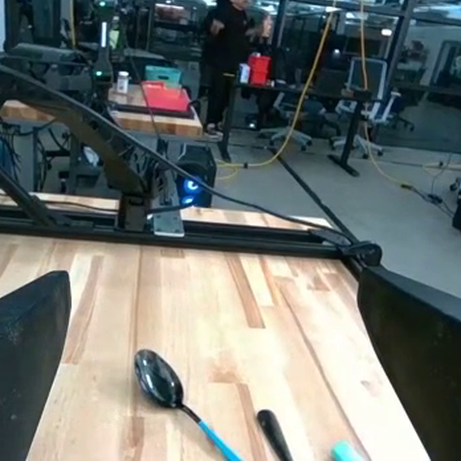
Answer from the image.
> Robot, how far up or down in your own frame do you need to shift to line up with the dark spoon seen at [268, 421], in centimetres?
down by 26.8
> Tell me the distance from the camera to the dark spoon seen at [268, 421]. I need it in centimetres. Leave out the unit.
41.0
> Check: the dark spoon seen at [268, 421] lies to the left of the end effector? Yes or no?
no
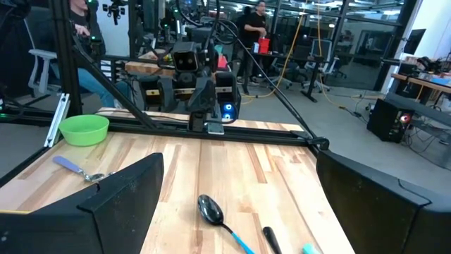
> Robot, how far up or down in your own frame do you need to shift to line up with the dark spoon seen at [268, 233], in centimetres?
down by 26.8
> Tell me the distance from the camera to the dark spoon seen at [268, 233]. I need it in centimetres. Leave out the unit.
40.9
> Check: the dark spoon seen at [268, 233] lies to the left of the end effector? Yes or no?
no
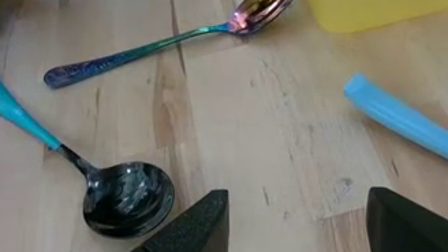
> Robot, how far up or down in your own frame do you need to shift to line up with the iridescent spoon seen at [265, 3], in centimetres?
up by 3.4
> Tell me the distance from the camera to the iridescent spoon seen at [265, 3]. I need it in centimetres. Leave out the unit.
27.9
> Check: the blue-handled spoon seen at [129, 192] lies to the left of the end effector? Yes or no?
yes
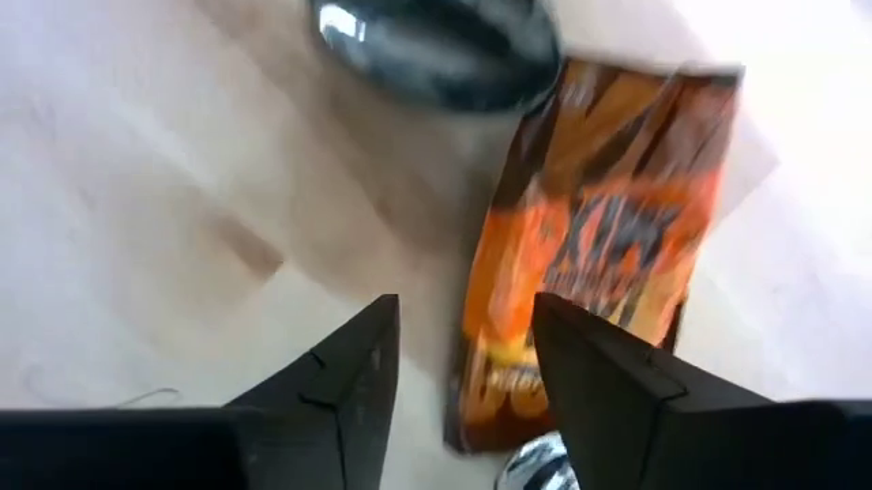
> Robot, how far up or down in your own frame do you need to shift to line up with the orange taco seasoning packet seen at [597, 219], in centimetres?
up by 2.0
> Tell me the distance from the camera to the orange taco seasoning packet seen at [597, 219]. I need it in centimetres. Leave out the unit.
11.7
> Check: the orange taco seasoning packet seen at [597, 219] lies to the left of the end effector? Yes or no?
no
